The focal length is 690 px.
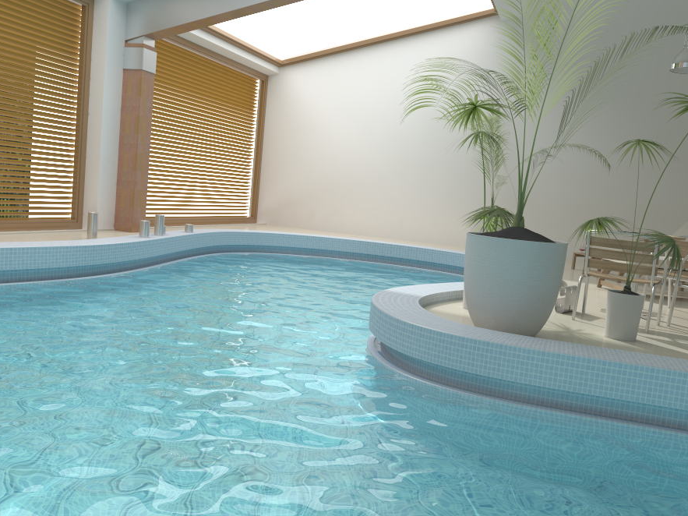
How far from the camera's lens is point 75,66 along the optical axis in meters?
9.19

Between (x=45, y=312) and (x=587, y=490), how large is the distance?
13.1 feet

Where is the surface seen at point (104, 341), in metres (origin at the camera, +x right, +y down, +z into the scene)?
(-1.54, 0.54, 4.44)

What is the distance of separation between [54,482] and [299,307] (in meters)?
4.02

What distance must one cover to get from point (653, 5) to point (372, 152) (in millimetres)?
5452

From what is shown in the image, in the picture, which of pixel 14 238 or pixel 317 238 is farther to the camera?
pixel 317 238

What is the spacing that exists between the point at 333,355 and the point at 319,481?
2019 millimetres

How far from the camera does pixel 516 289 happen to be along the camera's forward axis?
4340mm

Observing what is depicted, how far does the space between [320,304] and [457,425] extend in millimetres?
3320

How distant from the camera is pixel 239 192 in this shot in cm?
1405

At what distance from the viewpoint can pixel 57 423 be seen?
2.95m

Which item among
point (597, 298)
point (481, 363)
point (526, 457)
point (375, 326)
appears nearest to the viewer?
point (526, 457)

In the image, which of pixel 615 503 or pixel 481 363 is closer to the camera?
pixel 615 503

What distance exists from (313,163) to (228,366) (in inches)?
397

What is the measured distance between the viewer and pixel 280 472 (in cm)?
267

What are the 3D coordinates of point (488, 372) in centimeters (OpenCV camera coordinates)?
(83, 65, 393)

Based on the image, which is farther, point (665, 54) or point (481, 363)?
point (665, 54)

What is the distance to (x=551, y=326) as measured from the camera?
16.6ft

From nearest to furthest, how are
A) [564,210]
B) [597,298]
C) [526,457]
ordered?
[526,457]
[597,298]
[564,210]

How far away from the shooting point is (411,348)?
425 centimetres

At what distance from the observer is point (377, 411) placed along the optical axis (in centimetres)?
354

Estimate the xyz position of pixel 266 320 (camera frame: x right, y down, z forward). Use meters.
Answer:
(-0.63, 0.51, 5.60)

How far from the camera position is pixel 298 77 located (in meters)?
13.9
